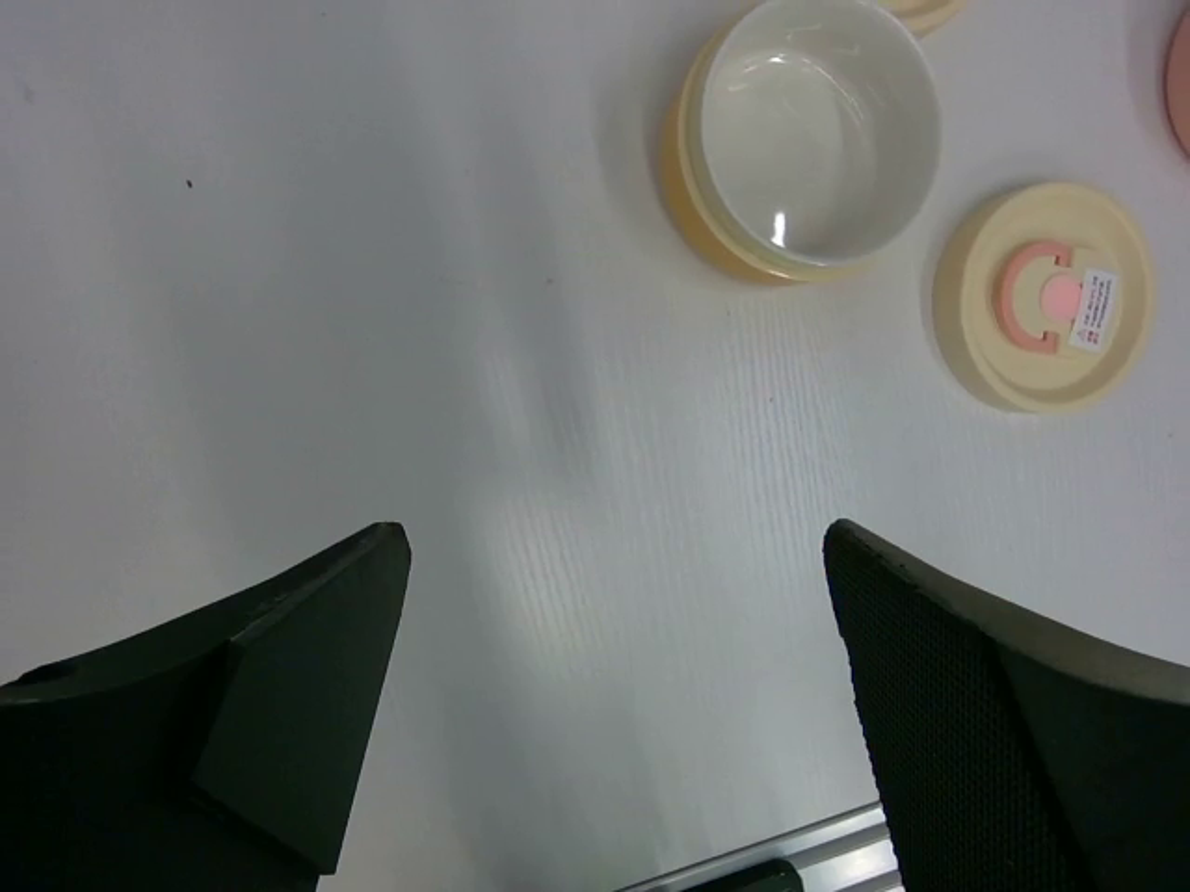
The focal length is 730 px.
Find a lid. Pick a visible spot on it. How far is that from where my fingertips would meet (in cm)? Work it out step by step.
Where the fingertips would meet: pixel (609, 540), depth: about 14.9 cm
Lid: pixel (1044, 283), depth: about 35.8 cm
Forward = object depth - fingertip depth = 35.8 - 14.9 = 20.9 cm
Right of the fingertips: about 21.8 cm
Down from the fingertips: about -10.1 cm
Distance = sqrt(forward^2 + right^2 + down^2) = sqrt(20.9^2 + 21.8^2 + (-10.1)^2) = 31.8 cm
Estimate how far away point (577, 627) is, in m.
0.340
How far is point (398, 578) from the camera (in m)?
0.145
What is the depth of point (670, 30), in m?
0.325
